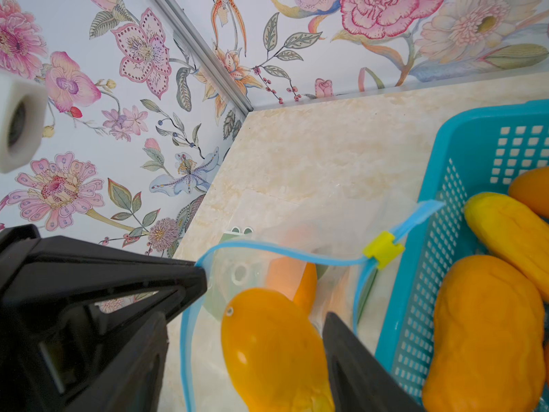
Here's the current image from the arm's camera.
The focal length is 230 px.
Between the spot at (491, 59) and the spot at (460, 203), the one lying at greater depth is the spot at (491, 59).
In camera coordinates, the spot at (15, 304) has a depth of 6.8 centimetres.
The spot at (448, 59) appears at a camera distance of 41.6 centimetres.
